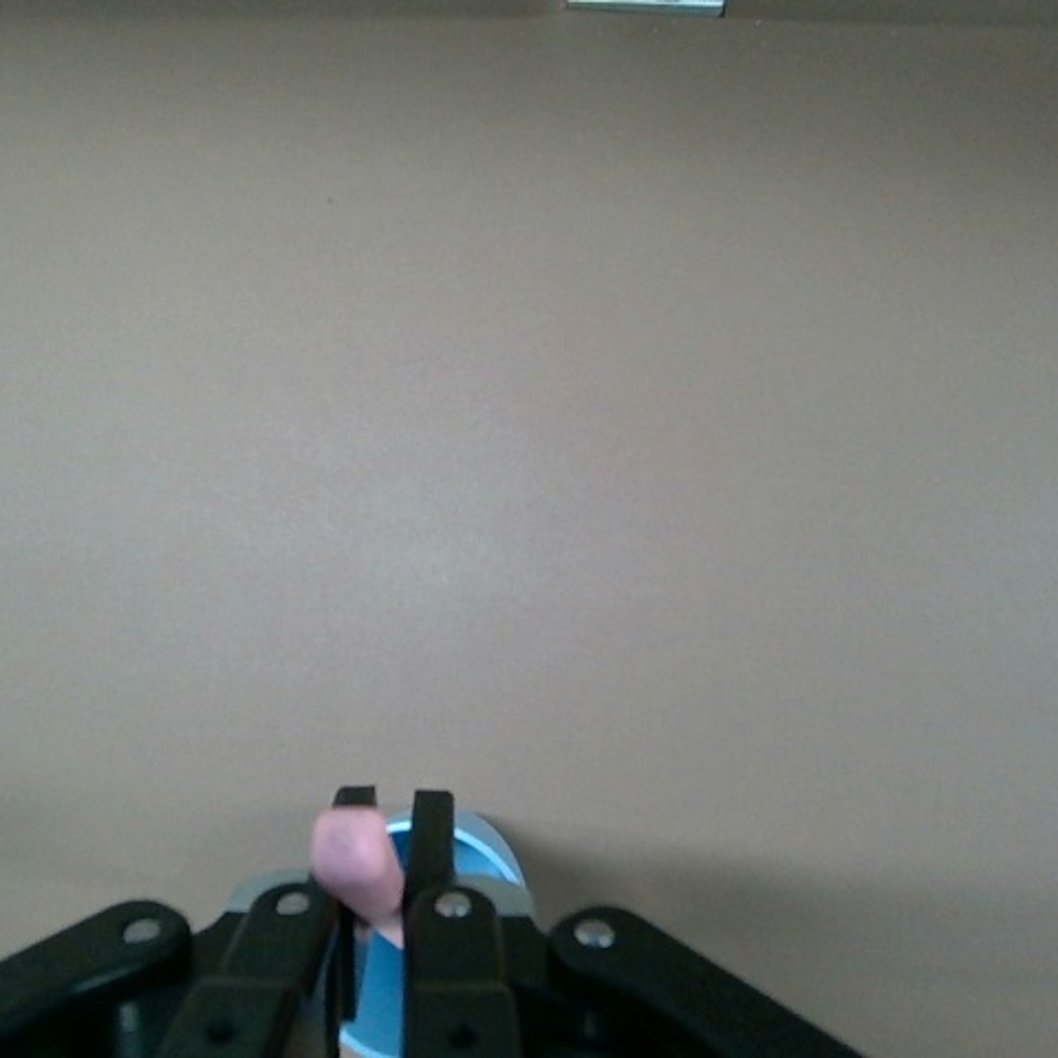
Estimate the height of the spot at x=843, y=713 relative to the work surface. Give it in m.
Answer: Its height is 0.000 m.
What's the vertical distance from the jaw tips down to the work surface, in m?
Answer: I'd estimate 0.231 m.
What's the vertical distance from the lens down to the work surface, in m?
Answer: The camera is at 0.401 m.
